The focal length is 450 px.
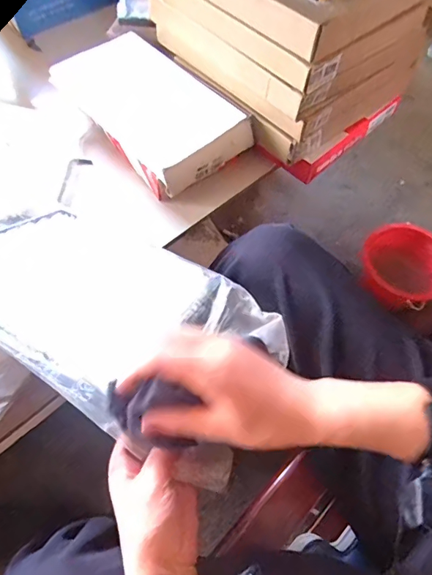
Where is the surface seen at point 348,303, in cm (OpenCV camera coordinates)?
(13.9, 1.7, 47.0)

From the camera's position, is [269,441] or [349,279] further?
[349,279]

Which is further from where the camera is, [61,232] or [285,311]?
[61,232]

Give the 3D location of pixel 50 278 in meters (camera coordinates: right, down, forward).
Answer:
(-0.180, -0.010, 0.486)

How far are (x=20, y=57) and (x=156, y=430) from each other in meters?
0.716

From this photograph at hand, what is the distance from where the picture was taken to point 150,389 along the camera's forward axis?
32.3cm

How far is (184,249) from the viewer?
954mm

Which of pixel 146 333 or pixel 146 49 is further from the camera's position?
pixel 146 49

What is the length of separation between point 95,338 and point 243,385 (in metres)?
0.173

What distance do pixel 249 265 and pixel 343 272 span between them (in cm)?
10.2

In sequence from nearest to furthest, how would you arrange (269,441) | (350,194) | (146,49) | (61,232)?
(269,441) < (61,232) < (146,49) < (350,194)

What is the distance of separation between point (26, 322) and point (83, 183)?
0.234 metres

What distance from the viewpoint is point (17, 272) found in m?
0.488

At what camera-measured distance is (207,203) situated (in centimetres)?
60.0

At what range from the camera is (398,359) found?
453 mm

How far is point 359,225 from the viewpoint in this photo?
3.934 ft

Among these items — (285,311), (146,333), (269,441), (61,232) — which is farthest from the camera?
(61,232)

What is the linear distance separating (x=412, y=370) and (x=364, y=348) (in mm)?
51

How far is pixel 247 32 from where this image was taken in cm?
50.8

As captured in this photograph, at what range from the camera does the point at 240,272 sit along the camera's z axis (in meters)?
0.485

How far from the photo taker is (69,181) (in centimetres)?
59.8

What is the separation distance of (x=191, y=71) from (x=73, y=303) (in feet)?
1.231

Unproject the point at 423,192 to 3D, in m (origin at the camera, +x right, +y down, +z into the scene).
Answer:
(0.565, -0.260, 1.216)
